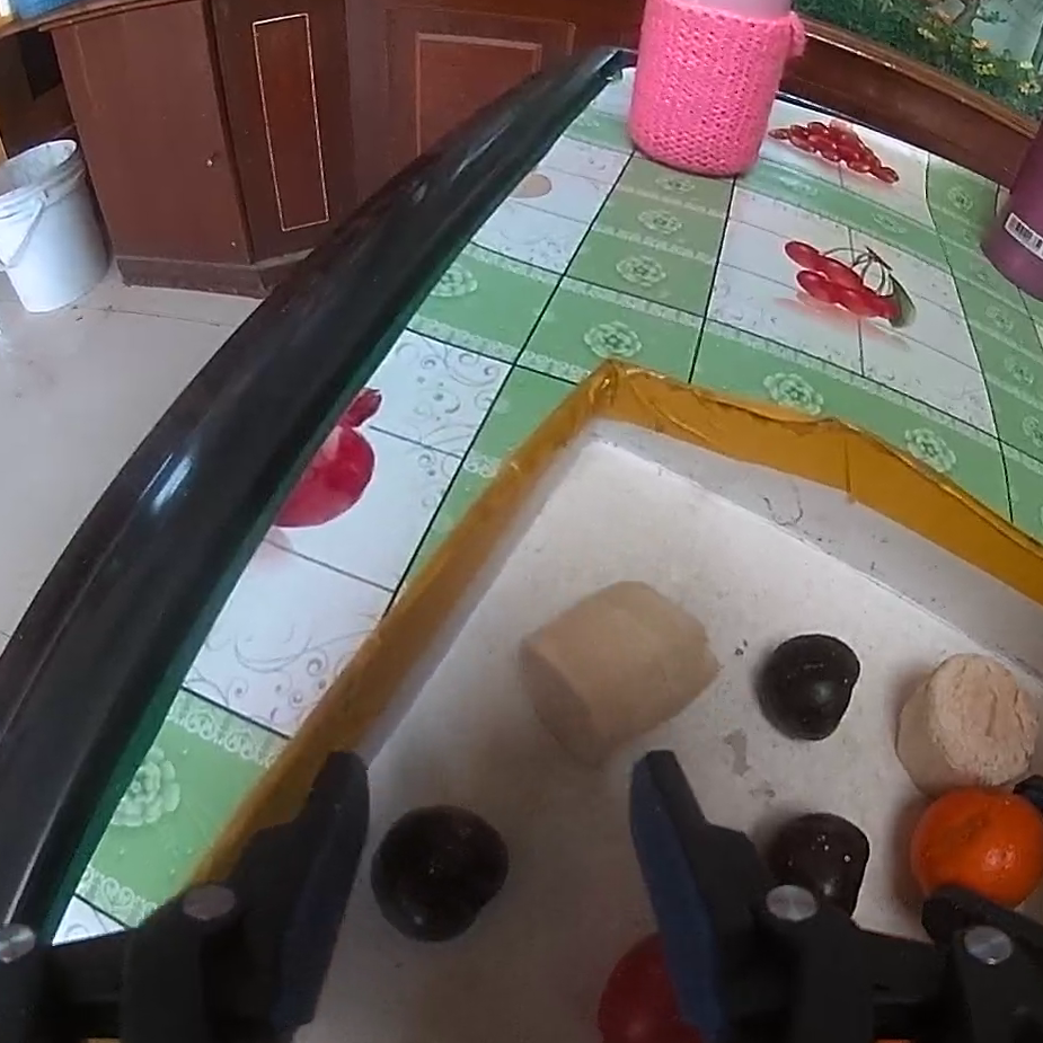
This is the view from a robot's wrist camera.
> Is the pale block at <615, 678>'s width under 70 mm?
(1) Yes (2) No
(1)
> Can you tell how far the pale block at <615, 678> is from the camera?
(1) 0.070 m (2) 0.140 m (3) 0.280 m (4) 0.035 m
(2)
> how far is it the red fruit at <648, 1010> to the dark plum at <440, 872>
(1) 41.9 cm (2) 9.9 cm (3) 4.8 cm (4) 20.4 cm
(3)
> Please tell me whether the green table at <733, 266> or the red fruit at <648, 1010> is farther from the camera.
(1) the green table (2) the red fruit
(1)
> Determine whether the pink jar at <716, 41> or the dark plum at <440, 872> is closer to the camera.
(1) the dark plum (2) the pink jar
(1)
